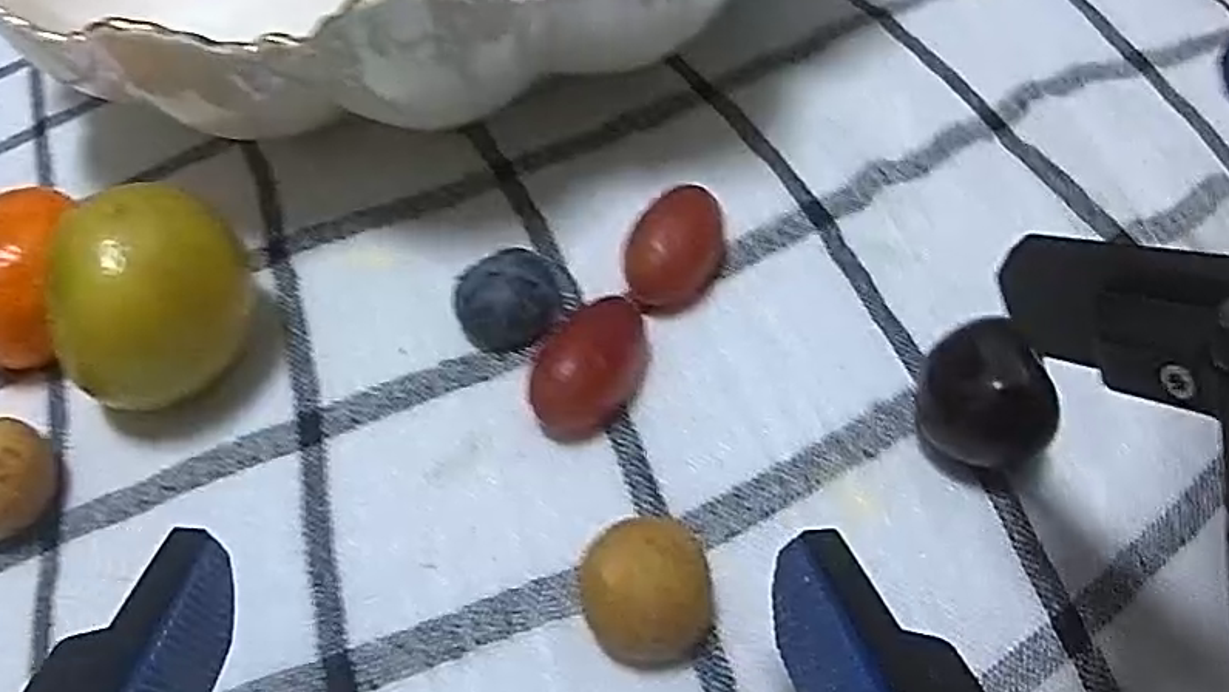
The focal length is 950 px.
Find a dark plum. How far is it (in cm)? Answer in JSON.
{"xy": [984, 393], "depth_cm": 14.7}
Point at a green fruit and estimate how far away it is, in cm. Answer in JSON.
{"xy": [152, 292], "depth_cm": 17.6}
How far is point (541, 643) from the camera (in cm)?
15.3
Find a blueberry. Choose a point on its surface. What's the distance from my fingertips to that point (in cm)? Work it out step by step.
Where the fingertips would meet: pixel (498, 545), depth ≈ 13.1 cm
Blueberry: pixel (510, 297), depth ≈ 19.2 cm
Ahead = object depth - fingertip depth = 19.2 - 13.1 = 6.1 cm
Right of the fingertips ≈ 0.2 cm
Down from the fingertips ≈ -3.5 cm
Total distance = √(ahead² + right² + down²) = √(6.1² + 0.2² + (-3.5)²) = 7.0 cm
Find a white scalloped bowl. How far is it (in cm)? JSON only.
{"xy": [206, 53], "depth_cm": 18.4}
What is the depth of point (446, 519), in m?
0.173
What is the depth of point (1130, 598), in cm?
13.4
